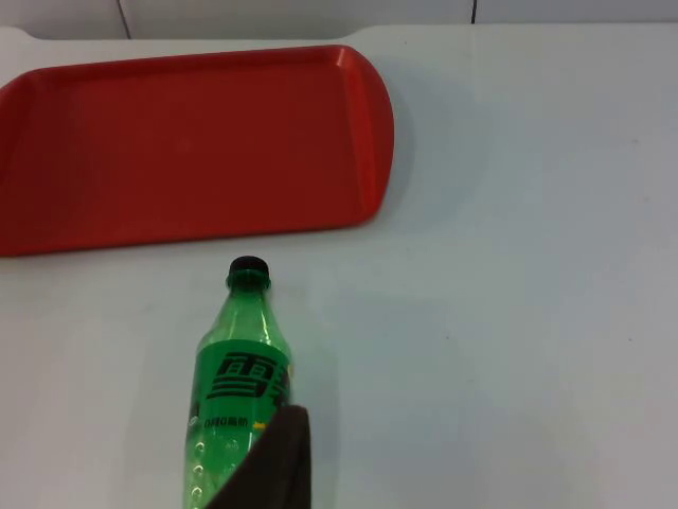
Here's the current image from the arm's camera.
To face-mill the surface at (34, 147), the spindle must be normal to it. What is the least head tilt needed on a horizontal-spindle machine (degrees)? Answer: 90
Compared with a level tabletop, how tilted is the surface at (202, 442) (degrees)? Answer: 34
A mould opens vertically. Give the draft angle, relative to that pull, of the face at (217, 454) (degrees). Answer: 68
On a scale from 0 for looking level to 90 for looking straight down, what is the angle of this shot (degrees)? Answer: 49
